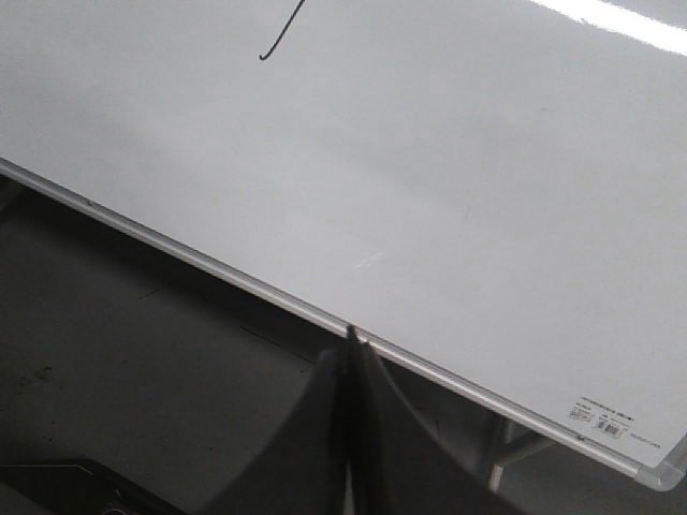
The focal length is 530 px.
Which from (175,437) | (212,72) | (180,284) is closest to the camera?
(212,72)

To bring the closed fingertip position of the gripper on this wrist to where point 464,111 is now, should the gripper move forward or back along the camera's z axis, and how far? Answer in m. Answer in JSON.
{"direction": "forward", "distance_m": 0.285}

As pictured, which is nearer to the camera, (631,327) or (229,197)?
(631,327)

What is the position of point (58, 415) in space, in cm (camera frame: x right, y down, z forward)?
(-59.1, 35.8, 112.0)

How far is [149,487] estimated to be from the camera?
3.493ft

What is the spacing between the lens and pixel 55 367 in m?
1.18

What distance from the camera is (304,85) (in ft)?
1.43

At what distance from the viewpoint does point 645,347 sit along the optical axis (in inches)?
16.64

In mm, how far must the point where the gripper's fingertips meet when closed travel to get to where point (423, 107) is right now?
331

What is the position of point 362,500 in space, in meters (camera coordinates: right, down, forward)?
(0.003, 0.039, 0.081)

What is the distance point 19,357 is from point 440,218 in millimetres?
1117

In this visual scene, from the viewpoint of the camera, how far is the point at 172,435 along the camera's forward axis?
3.691ft

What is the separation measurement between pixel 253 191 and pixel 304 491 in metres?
0.44

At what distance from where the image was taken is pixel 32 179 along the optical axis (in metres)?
0.56

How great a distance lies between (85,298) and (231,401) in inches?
17.14

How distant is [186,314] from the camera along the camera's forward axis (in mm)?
1267

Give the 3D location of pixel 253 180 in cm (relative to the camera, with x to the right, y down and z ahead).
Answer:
(-7.9, -5.9, 48.5)

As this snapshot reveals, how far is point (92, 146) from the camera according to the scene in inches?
20.81

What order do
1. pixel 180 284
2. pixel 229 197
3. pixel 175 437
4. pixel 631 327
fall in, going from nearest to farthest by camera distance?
pixel 631 327 → pixel 229 197 → pixel 175 437 → pixel 180 284

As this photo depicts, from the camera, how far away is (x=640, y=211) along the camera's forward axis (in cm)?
38.7

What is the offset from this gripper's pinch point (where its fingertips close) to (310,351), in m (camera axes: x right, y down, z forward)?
(-0.073, 0.219, 1.134)

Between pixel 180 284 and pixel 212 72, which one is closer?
pixel 212 72

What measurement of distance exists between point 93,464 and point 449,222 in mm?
941

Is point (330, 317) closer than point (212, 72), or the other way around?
point (212, 72)

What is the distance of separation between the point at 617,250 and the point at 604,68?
0.13 metres

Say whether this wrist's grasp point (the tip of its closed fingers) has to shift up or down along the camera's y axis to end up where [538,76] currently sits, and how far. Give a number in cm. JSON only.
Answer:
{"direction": "up", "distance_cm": 15.1}

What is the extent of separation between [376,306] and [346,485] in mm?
405
